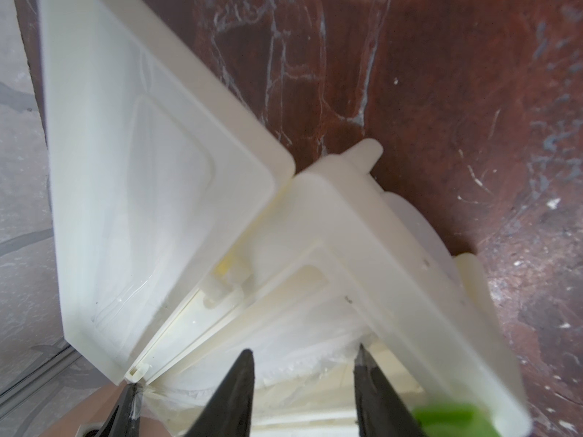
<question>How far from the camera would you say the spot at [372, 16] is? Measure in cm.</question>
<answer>Around 10.5 centimeters.</answer>
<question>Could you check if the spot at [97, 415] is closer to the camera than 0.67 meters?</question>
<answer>yes</answer>
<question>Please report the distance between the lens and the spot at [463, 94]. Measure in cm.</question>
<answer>I'd estimate 10.0 centimeters.</answer>
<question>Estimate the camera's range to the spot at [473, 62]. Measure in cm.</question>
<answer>It's 9.5 centimeters away.</answer>
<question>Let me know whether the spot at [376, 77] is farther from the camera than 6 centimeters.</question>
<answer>yes</answer>
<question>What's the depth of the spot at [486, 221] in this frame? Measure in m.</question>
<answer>0.114 meters.</answer>
